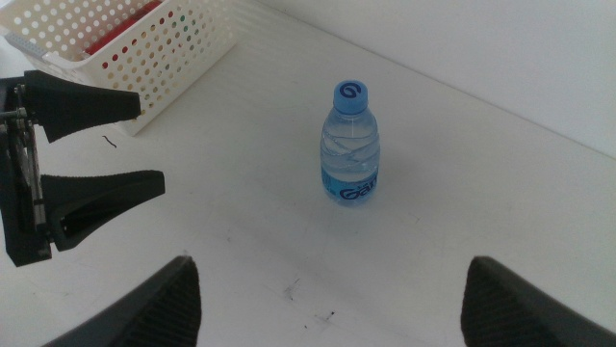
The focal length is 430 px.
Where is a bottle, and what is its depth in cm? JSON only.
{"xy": [349, 135], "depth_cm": 42.0}
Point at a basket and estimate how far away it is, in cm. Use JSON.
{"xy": [155, 59], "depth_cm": 56.6}
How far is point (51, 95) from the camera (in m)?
0.29
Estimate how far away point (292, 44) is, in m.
0.69
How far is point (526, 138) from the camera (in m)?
0.56
